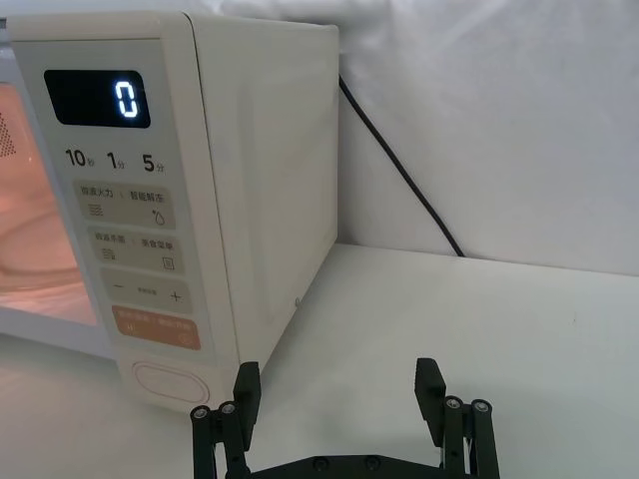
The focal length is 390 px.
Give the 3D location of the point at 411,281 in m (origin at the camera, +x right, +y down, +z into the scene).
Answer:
(0.100, 0.041, 0.443)

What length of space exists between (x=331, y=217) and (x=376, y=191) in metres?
0.07

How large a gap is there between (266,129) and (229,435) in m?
0.18

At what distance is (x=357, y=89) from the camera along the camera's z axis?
427mm

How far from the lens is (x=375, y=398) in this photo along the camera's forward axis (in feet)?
0.98

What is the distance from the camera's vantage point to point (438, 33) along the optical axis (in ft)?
1.24

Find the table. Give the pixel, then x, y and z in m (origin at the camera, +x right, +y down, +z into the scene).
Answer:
(479, 318), at (0.152, 0.071, 0.380)

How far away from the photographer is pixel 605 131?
377 millimetres

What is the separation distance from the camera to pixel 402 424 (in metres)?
0.28

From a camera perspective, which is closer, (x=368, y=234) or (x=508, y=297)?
(x=508, y=297)

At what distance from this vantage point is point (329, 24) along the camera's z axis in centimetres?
40.1

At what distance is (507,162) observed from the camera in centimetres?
41.8

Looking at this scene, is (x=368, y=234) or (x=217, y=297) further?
(x=368, y=234)

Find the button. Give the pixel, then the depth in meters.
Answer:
(172, 383), 0.255 meters

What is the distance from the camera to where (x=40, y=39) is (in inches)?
6.65

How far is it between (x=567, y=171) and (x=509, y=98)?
0.10 m

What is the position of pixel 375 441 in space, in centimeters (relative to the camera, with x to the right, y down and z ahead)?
(3.6, 13.3, 26.5)

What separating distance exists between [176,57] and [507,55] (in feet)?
1.09

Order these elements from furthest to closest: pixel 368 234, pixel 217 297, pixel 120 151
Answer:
pixel 368 234, pixel 217 297, pixel 120 151
